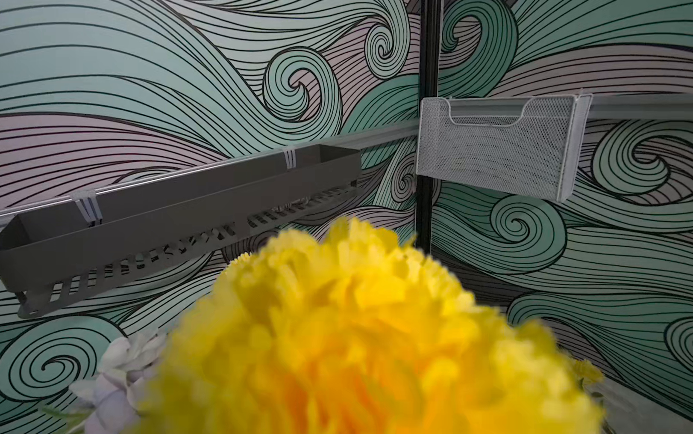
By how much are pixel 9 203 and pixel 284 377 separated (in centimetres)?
44.4

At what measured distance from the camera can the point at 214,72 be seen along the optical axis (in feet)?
1.320

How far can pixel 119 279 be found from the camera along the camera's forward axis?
0.260 metres

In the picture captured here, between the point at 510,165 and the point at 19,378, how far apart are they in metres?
0.785

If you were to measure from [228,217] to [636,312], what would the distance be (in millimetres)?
681

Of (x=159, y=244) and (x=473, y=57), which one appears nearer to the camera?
(x=159, y=244)

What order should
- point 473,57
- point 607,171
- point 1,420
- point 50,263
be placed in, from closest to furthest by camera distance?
point 50,263 < point 1,420 < point 607,171 < point 473,57

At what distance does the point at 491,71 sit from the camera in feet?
1.923

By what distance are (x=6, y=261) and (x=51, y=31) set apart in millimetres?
248

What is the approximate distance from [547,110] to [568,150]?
0.065m

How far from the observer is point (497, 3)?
0.545 metres

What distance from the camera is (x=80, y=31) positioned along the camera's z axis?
303 mm

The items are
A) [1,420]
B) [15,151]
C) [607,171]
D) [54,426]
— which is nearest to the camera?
[15,151]

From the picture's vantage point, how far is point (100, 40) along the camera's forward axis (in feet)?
1.034

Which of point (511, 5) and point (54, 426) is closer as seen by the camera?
point (54, 426)

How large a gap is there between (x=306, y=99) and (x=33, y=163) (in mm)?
383

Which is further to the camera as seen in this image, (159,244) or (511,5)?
(511,5)

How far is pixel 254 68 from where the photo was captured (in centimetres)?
43.7

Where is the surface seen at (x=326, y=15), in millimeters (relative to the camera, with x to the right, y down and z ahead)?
(-36, -327, 491)

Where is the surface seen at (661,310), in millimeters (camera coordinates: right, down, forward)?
(507, 140, 510)

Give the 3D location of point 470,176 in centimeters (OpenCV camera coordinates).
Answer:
(23.6, -7.4, 57.6)

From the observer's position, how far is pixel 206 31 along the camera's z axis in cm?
38.2

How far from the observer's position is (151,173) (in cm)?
38.5
